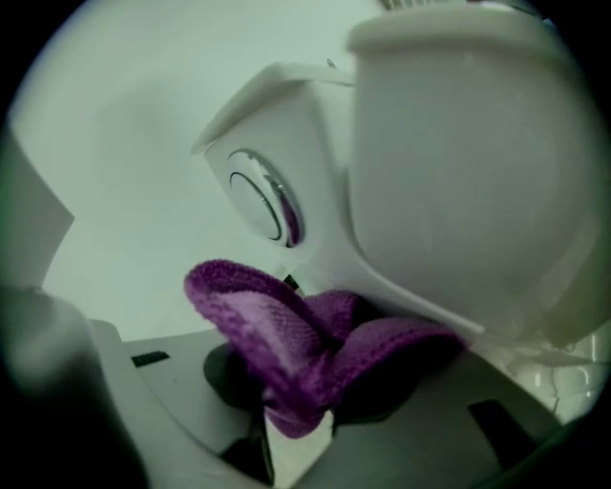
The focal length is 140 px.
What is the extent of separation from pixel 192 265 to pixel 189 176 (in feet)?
0.66

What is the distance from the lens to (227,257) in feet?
1.16

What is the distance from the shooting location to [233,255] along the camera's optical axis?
14.35 inches

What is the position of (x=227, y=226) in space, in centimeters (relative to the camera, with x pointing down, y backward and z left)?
(-4.6, -33.2, 20.0)

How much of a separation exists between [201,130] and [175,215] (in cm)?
18.8

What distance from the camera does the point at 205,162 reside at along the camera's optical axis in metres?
0.25

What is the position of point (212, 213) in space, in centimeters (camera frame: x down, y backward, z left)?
(-7.3, -29.4, 22.0)

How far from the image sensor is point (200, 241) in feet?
0.95

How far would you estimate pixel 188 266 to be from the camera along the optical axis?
0.28 meters

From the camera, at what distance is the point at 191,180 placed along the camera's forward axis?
237mm

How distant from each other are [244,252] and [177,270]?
18.0cm

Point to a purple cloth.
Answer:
(285, 334)

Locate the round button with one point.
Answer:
[263, 206]

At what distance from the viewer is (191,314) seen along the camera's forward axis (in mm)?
303

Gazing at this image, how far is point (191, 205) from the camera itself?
0.834ft

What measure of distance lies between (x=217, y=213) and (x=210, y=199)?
0.121ft
